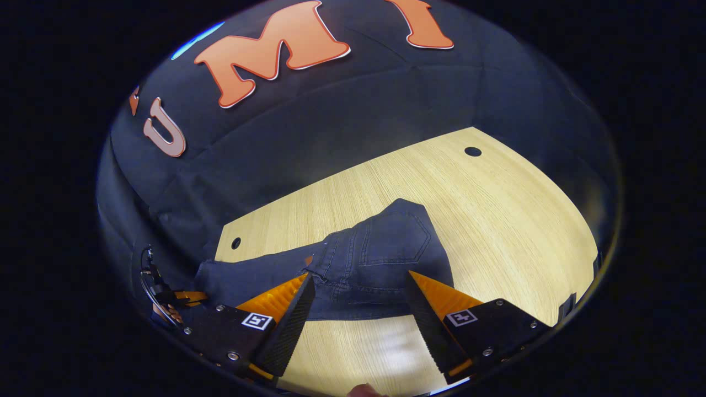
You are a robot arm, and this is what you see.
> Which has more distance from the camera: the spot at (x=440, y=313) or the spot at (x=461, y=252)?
the spot at (x=461, y=252)
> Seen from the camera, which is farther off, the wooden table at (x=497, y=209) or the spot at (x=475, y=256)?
the wooden table at (x=497, y=209)
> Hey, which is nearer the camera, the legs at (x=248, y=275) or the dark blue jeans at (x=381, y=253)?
the dark blue jeans
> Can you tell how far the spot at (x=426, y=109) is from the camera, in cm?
43.1 centimeters
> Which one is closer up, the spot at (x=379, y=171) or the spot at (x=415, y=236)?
the spot at (x=415, y=236)
